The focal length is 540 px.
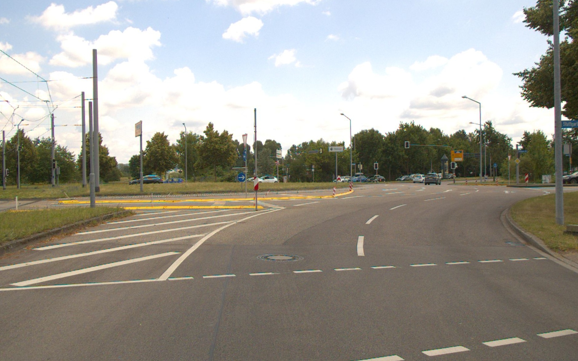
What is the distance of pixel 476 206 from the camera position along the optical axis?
23203 millimetres

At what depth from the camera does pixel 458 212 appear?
19.9 meters

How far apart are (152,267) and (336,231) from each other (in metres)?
6.21

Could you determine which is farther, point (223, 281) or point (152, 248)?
point (152, 248)

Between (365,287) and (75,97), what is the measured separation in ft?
157

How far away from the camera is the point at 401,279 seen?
765cm

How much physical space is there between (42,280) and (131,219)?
8797 millimetres

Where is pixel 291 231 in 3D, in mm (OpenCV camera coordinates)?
(67, 1237, 13756)

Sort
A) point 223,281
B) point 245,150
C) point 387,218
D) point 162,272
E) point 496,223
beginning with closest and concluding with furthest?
point 223,281
point 162,272
point 496,223
point 387,218
point 245,150

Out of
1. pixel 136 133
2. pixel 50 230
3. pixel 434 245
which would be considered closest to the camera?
pixel 434 245

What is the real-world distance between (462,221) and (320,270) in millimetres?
9602

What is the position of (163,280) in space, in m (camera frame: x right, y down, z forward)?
(-1.75, 1.33, 7.46)

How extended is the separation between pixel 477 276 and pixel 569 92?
13057 millimetres

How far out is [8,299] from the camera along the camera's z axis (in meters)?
6.44

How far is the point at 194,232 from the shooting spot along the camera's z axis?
13.3 m

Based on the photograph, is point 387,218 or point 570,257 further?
point 387,218

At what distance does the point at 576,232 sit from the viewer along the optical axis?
12.4 meters

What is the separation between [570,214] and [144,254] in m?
14.3

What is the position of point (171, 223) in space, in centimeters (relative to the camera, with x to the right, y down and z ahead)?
(-337, 118, 1538)

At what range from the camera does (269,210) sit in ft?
65.1

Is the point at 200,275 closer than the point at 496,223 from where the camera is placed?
Yes

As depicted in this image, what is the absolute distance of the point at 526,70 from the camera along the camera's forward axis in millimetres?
19821

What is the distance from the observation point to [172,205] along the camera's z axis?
23113mm
